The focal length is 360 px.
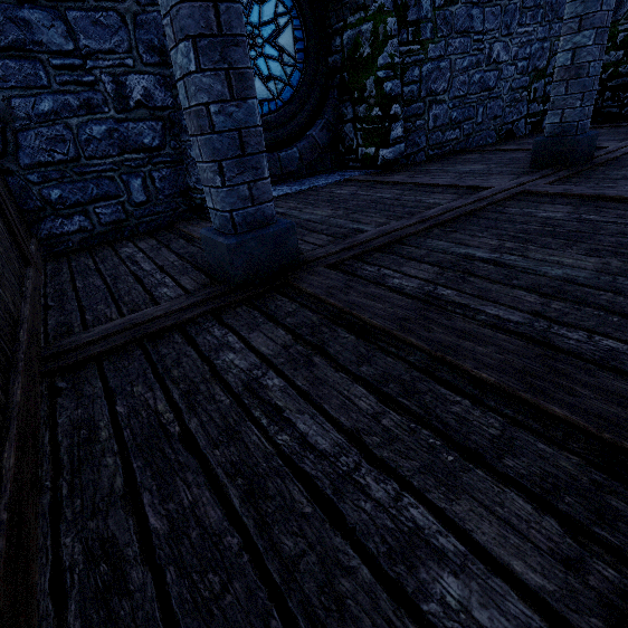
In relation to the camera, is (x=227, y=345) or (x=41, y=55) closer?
(x=227, y=345)

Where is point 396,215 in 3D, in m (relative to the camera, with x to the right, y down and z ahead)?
(0.83, -1.02, 3.71)

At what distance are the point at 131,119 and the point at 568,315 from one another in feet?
15.2

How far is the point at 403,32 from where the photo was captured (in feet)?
19.2

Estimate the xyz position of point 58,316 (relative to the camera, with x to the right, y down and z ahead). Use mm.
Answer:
(-1797, 17, 2424)

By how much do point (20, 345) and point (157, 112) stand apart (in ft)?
12.3

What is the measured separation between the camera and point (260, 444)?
1271mm

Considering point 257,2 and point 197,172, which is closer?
point 197,172

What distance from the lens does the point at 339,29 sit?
19.4ft

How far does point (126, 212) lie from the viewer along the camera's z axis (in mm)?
4329

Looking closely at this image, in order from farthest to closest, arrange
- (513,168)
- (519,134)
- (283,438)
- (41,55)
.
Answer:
(519,134) > (513,168) > (41,55) > (283,438)

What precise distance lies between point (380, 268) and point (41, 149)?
3.83 meters

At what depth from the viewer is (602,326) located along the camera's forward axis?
1.67m

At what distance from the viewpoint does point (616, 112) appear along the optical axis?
861cm

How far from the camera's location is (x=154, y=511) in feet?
3.55

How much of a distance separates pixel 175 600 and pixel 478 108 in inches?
358

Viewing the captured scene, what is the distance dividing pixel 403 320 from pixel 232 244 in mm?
1169

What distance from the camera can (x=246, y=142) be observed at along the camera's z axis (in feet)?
7.17

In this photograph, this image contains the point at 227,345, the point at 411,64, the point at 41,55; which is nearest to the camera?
the point at 227,345

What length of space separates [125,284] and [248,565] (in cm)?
252

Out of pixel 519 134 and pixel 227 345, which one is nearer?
pixel 227 345

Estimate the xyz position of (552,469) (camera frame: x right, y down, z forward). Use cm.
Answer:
(69, 45, 108)

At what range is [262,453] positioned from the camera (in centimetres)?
124
